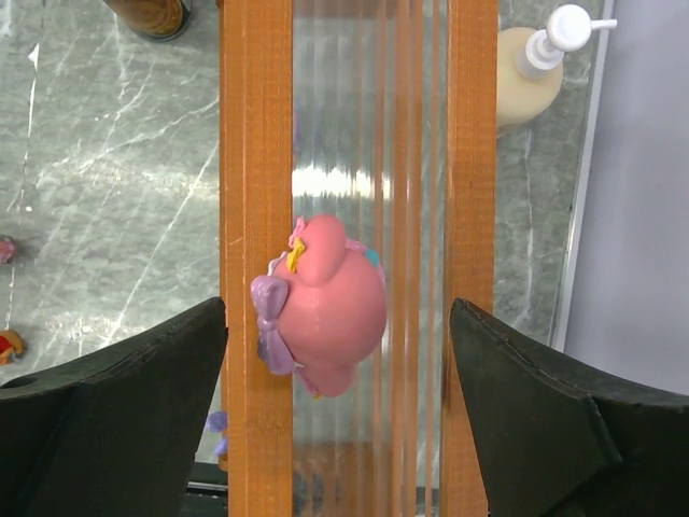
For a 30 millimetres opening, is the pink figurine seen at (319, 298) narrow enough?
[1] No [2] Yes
[1] No
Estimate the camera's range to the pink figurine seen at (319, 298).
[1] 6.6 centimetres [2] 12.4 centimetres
[2] 12.4 centimetres
